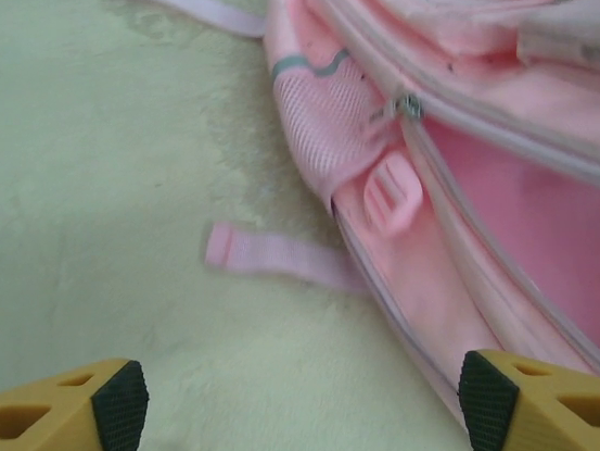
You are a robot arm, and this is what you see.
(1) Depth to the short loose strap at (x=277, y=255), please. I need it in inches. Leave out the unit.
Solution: 10.2
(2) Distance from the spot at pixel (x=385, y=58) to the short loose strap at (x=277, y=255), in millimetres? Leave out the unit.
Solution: 128
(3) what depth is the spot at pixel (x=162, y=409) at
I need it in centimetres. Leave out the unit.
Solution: 21.3
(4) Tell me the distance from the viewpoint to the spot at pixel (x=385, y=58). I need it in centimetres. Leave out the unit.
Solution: 22.5
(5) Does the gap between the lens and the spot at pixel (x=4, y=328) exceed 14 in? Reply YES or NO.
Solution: NO.
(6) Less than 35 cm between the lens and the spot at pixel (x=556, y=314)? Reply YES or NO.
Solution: YES.
